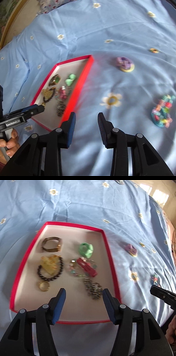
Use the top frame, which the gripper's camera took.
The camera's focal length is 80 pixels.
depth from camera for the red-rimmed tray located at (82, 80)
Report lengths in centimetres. 24.3cm
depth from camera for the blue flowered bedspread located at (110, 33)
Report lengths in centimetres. 35.6cm
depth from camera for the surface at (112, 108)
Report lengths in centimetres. 16.6cm
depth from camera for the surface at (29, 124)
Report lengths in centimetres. 25.0cm
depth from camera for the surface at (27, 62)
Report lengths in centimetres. 68.8cm
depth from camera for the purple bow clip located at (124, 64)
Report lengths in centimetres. 20.0cm
